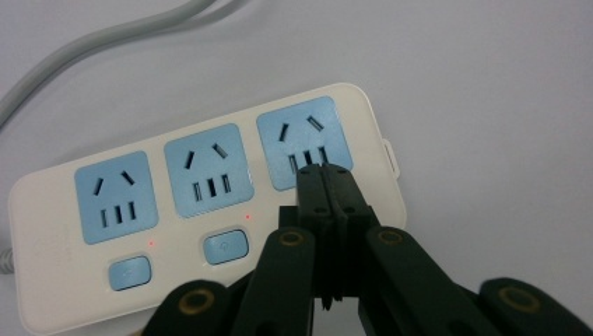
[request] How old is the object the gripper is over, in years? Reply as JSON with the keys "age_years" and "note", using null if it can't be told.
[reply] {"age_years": null, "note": "The photo doesn't show how old it is."}
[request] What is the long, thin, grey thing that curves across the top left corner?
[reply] A grey cable
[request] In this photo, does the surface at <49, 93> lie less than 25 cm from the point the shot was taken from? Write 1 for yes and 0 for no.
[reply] 1
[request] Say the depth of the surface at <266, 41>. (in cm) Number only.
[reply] 17.0
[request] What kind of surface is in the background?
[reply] It is a plain, smooth, pale grey surface.
